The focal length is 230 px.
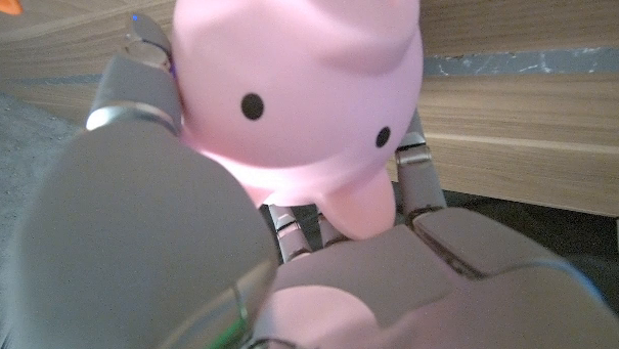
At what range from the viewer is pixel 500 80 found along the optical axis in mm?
144

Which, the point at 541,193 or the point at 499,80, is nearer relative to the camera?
the point at 499,80

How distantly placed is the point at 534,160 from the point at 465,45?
0.457ft

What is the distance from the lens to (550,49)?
0.402 feet

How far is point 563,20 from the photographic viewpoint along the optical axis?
0.363 ft

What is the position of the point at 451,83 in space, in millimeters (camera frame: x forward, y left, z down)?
(155, -94, -55)

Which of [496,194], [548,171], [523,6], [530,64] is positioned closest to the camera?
[523,6]

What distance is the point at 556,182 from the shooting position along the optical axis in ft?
0.73

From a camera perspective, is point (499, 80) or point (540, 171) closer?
point (499, 80)

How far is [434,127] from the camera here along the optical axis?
198 mm

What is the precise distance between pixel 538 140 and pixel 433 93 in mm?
93

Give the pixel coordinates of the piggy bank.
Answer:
(300, 84)

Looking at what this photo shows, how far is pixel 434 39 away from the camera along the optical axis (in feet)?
0.44

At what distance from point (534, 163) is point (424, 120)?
0.354ft

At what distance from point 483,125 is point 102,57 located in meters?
0.37

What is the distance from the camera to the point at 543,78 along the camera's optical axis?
0.448ft

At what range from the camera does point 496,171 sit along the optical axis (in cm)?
23.0

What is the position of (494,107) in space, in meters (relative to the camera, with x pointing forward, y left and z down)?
(0.164, -0.129, -0.042)
